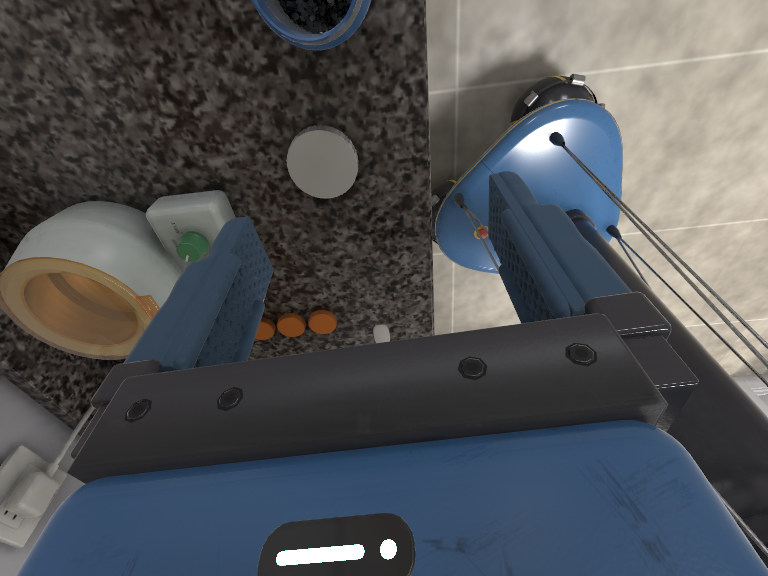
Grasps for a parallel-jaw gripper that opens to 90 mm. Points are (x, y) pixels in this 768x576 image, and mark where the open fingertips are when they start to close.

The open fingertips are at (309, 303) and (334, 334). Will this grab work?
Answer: Yes

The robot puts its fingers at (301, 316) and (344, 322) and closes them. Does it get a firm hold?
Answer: No

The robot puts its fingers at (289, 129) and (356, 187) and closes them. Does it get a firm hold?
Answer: Yes

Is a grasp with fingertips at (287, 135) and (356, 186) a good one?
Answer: Yes

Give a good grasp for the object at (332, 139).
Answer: [[279, 146], [365, 175]]

